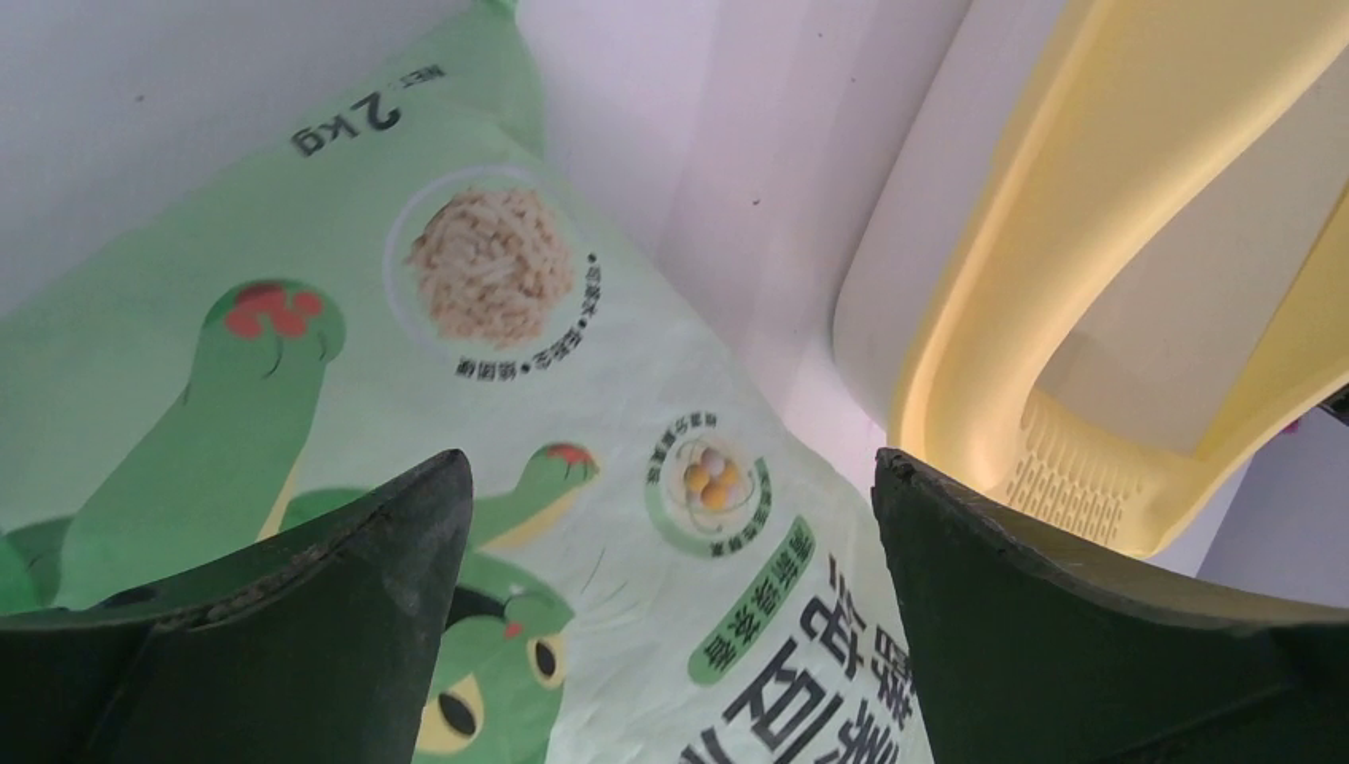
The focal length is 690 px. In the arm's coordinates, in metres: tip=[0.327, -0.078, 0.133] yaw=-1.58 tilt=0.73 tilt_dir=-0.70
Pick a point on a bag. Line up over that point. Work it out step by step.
Bag: pixel (380, 306)
Spot straight below the gripper: (617, 424)
Error right in the picture: about -0.048 m
Error up in the picture: about 0.032 m
Picture right, in the arm's axes = (cos(yaw), sin(yaw)) = (cos(-1.58), sin(-1.58)) = (-0.009, -1.000)
Picture up, in the arm's axes = (-sin(yaw), cos(yaw)) = (1.000, -0.009)
Move = error right * picture right + error up * picture up = -0.048 * (-0.009, -1.000) + 0.032 * (1.000, -0.009) = (0.032, 0.048) m
New position = tip + move = (0.327, -0.078) + (0.032, 0.048) = (0.359, -0.030) m
Distance to move = sqrt(0.032^2 + 0.048^2) = 0.058 m
Lined up to begin with (within 0.02 m)? 0.058 >= 0.02, so no
